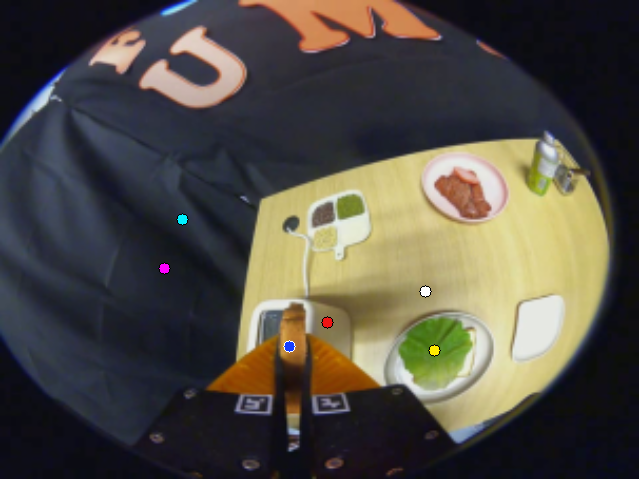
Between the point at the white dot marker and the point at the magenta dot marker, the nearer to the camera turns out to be the point at the white dot marker.
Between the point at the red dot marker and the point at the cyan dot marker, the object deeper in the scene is the point at the cyan dot marker.
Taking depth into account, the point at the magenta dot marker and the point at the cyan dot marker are 24.1 centimetres apart.
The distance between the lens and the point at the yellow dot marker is 27.6 centimetres.
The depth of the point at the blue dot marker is 11.0 centimetres.
